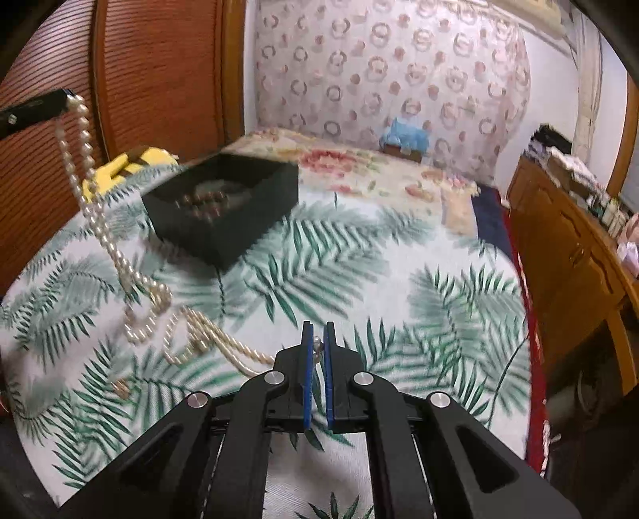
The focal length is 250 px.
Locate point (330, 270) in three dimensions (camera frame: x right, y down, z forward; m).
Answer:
(0.010, 0.000, 0.218)

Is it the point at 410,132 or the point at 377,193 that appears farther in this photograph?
the point at 410,132

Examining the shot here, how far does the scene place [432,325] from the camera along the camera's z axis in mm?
181

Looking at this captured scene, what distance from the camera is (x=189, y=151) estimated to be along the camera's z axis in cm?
103.9

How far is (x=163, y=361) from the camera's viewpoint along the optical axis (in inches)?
5.79

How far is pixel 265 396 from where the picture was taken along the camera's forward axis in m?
0.070

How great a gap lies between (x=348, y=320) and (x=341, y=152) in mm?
1213

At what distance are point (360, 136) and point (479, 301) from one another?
6.610 feet

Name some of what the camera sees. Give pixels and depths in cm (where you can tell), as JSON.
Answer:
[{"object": "cloth", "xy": [360, 260], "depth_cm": 22.9}, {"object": "box", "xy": [224, 204]}, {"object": "necklace", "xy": [132, 280]}]

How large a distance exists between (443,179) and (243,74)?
1.908 meters

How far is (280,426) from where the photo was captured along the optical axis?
0.066 meters

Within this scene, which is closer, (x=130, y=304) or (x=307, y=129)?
(x=130, y=304)

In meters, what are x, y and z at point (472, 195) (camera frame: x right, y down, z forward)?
(0.769, -0.372, 1.013)

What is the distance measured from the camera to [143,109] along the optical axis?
66.0 centimetres

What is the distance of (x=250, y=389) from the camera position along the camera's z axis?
72 mm

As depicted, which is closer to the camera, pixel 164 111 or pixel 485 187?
pixel 164 111

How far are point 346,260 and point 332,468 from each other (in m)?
0.173

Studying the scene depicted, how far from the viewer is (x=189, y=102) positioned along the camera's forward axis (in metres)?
0.881
